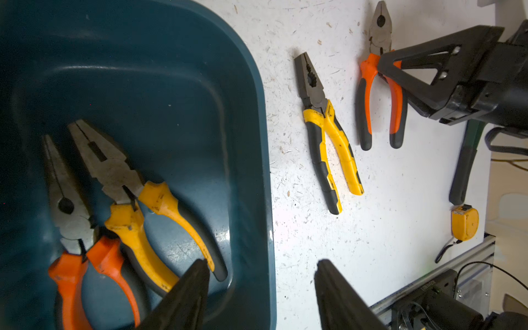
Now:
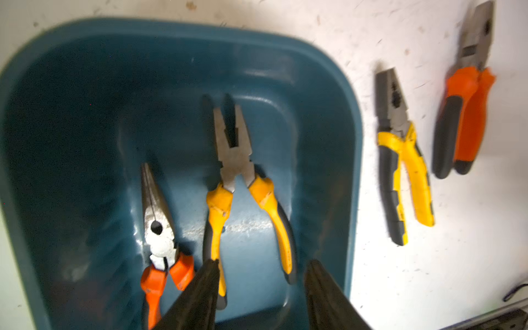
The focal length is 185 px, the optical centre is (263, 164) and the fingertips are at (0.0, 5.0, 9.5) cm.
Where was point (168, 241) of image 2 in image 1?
[83, 220]
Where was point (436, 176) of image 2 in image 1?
[362, 149]
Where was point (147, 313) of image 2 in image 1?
[61, 305]
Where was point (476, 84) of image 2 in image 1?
[377, 68]
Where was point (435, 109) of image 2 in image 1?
[351, 92]
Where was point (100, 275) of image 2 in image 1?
out of view
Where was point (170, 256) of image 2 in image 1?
[87, 237]
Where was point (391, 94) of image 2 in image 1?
[307, 74]
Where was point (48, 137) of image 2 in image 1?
out of view
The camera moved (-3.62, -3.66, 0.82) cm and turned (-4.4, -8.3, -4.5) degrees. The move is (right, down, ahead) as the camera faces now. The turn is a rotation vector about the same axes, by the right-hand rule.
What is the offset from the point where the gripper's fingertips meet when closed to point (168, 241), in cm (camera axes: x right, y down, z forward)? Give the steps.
Same point in image 1: (83, 220)
Lens distortion: small
With the camera's turn undone = (83, 220) rotated by (4.4, 8.3, 4.5) degrees = (129, 188)
Disparity in y = 188 - 241 = -53 px
Pixels from centre = 188 - 164 = 24 px
Depth = (focal length * move down - pixels from centre * move ahead) / disparity = (185 * (-3.66) - 24 * 0.82) / (-53) = (-677.1 - 19.68) / (-53) = -696.78 / (-53) = 13.1 cm
Right of the camera: about -6.6 cm
Down from the camera: about 5.2 cm
Offset = (right, down, depth) - fingertips = (-6.6, 5.2, 13.1) - (0.0, 5.0, 9.5) = (-6.6, 0.2, 3.6) cm
Would the fingertips close on that exact spot? no
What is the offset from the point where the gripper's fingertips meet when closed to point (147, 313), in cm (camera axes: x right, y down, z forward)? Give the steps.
Same point in image 1: (61, 305)
Lens distortion: small
With the camera's turn undone = (61, 305) rotated by (4.4, 8.3, 4.5) degrees = (111, 256)
Disparity in y = 256 - 313 = -57 px
Pixels from centre = 256 - 164 = 92 px
Depth = (focal length * move down - pixels from centre * move ahead) / disparity = (185 * (-3.66) - 92 * 0.82) / (-57) = (-677.1 - 75.44) / (-57) = -752.54 / (-57) = 13.2 cm
Right of the camera: about -8.3 cm
Down from the camera: about 10.0 cm
Offset = (right, down, depth) - fingertips = (-8.3, 10.0, 13.2) - (0.0, 5.0, 9.5) = (-8.3, 5.0, 3.7) cm
Would the fingertips close on that exact spot? no
